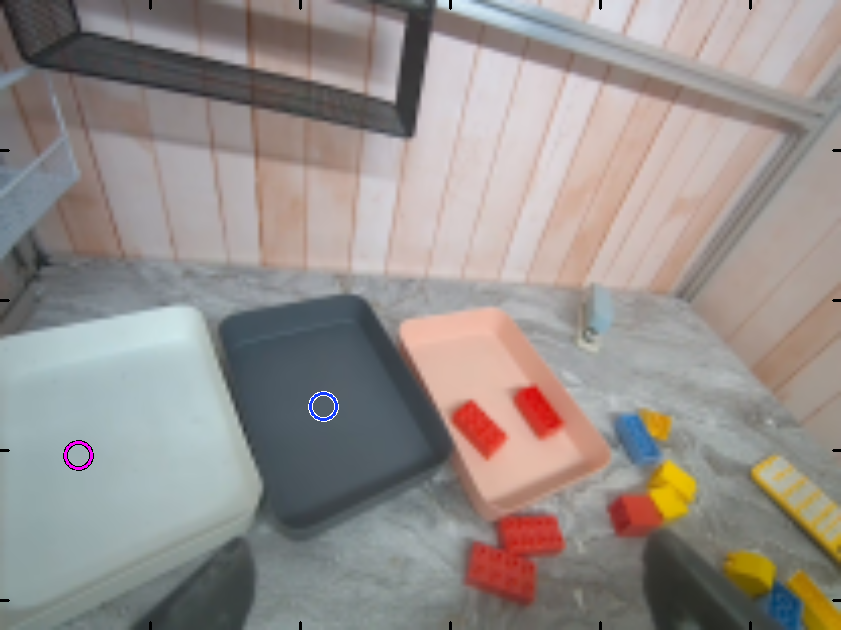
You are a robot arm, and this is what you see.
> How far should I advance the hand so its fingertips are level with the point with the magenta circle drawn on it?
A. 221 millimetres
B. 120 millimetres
A
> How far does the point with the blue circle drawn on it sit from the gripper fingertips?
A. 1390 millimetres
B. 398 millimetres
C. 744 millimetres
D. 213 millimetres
B
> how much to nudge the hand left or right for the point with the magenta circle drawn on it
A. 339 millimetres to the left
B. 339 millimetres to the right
A
